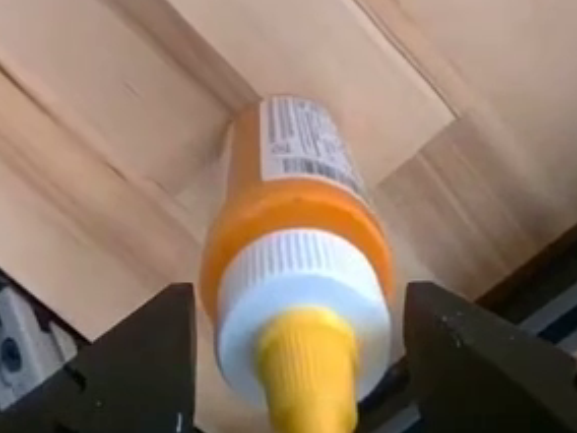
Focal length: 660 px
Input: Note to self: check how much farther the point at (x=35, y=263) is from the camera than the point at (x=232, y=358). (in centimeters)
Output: approximately 9.8 cm
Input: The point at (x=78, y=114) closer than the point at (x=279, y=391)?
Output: no
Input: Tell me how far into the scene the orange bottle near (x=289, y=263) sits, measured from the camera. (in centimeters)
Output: approximately 9.6 cm
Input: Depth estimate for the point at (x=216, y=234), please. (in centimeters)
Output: approximately 11.0 cm
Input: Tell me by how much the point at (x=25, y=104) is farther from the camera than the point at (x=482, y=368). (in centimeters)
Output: approximately 9.6 cm
